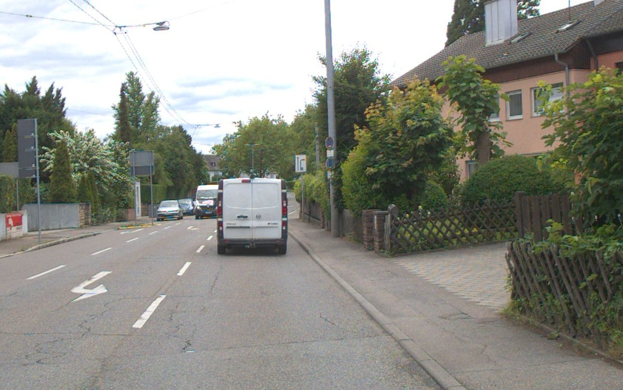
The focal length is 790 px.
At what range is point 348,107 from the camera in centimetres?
2691

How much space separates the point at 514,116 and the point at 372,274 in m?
20.3

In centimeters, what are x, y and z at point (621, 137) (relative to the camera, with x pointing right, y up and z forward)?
(301, 54, 787)

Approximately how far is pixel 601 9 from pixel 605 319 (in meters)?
29.1

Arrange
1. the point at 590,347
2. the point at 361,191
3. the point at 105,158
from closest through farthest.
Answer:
the point at 590,347
the point at 361,191
the point at 105,158

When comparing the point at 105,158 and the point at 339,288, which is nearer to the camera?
the point at 339,288

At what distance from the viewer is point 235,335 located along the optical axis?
28.4 feet

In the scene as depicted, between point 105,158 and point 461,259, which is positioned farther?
point 105,158

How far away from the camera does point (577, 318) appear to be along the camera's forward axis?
7.79m

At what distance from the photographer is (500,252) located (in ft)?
53.1

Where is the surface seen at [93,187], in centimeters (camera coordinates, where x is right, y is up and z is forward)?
(-1275, 43, 4542)

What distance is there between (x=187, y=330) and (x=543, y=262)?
4.01 metres

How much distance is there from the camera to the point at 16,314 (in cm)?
1030

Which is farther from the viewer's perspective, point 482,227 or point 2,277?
point 482,227

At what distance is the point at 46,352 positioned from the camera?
7.66 m

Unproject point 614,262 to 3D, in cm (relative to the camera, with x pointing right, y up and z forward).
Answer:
(265, -56, 708)

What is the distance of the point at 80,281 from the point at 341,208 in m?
13.2

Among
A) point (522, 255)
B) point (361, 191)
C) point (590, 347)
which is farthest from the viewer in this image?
point (361, 191)

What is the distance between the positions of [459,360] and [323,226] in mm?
25518

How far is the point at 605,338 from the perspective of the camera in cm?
723

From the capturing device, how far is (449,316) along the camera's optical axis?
9.95m

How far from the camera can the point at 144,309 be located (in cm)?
1060

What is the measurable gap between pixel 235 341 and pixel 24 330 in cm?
254
